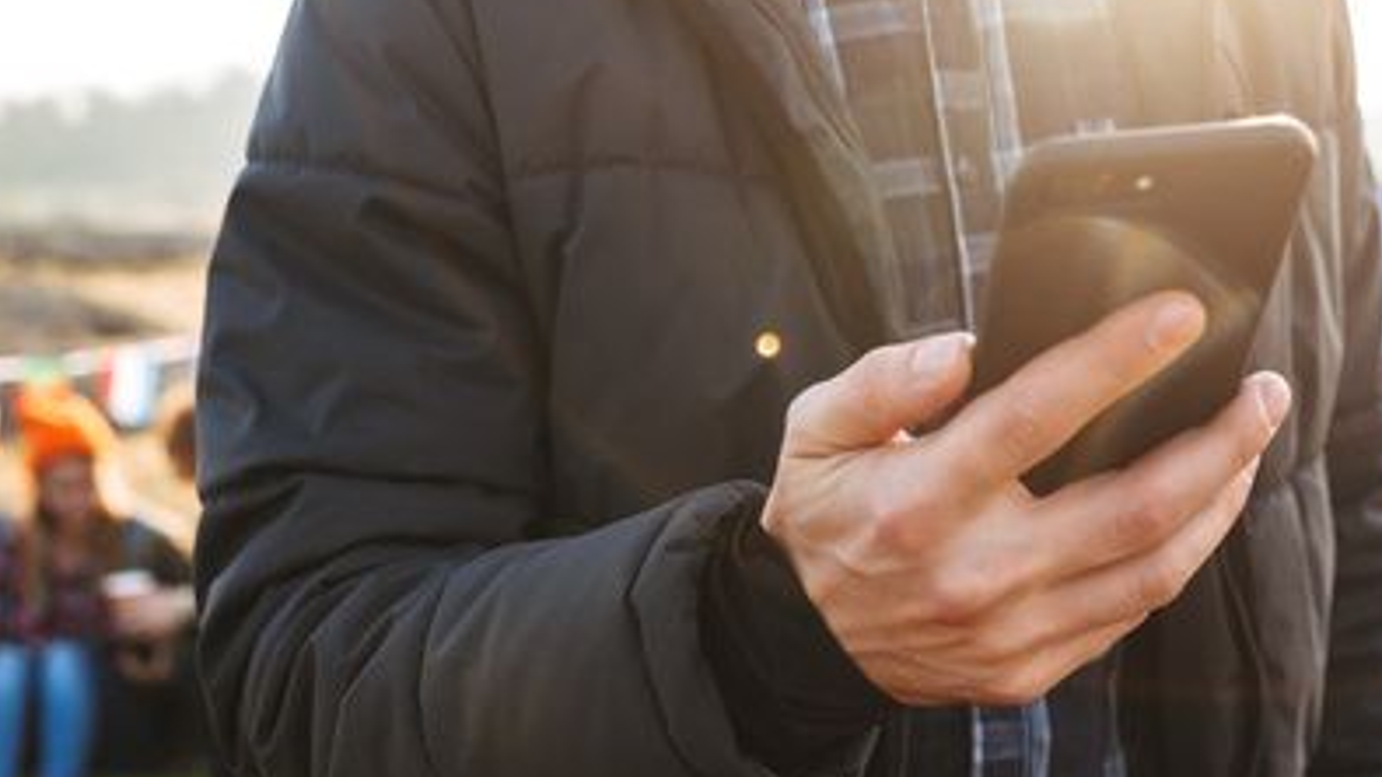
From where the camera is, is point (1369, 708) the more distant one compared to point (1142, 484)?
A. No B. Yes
B. Yes

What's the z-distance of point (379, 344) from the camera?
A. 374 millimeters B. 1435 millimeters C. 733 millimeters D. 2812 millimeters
C. 733 millimeters

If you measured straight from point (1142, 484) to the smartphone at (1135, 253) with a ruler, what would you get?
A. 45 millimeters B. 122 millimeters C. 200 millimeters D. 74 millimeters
D. 74 millimeters

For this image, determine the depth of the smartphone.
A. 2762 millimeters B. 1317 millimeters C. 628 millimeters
C. 628 millimeters

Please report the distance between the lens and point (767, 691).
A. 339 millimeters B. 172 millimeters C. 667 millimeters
C. 667 millimeters

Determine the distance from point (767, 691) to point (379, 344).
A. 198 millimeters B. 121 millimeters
A. 198 millimeters

